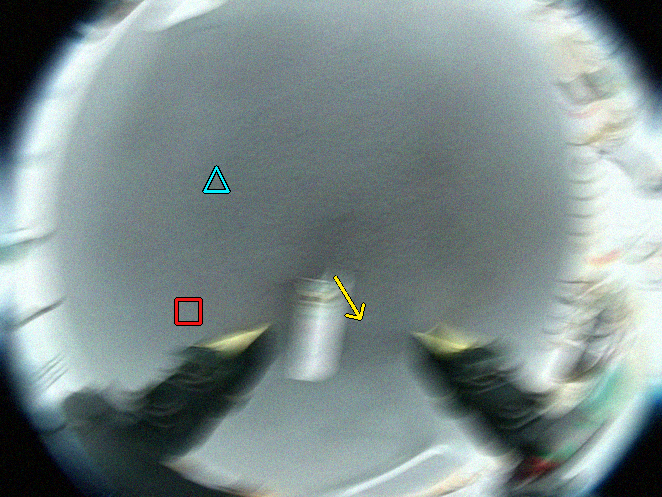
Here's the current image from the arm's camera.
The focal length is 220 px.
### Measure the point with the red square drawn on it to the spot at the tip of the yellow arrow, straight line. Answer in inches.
3.9

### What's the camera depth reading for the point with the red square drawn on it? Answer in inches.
4.0

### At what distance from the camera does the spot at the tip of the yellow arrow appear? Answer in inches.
4.2

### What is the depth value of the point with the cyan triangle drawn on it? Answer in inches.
3.6

